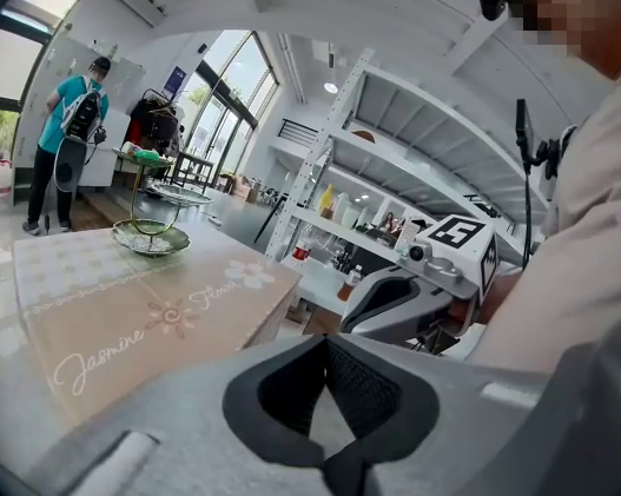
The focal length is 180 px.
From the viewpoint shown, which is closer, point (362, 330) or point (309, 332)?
point (362, 330)

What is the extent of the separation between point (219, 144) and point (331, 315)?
5.573m

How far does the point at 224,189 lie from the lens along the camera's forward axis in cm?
523.7

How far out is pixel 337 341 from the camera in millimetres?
96

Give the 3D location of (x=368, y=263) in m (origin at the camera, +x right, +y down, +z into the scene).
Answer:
(0.518, 0.140, 1.544)

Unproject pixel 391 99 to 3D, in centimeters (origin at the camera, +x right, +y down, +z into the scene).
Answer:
(46.9, -89.9, 81.3)

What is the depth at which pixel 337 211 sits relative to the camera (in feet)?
3.257

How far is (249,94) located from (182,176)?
3542 millimetres

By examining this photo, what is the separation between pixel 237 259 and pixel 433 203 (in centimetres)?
124.0

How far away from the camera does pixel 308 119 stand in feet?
20.301

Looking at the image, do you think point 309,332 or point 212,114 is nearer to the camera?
point 309,332

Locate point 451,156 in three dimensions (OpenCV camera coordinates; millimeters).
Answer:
(1045, -697, 1004)

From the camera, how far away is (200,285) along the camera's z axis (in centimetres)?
44.4

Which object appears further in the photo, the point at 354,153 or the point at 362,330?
the point at 354,153

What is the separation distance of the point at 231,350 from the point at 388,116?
1.487 metres

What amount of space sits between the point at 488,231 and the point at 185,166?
440.3 cm

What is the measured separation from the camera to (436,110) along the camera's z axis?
688 mm

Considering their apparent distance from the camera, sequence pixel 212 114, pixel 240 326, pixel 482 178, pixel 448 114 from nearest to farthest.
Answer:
pixel 240 326, pixel 448 114, pixel 482 178, pixel 212 114

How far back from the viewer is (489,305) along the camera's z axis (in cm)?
15.5

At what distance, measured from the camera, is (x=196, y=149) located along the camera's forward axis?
3.791 metres

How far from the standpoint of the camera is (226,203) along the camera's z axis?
3.978 m

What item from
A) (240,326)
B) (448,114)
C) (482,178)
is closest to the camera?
(240,326)

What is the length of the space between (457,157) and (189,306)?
1686 mm
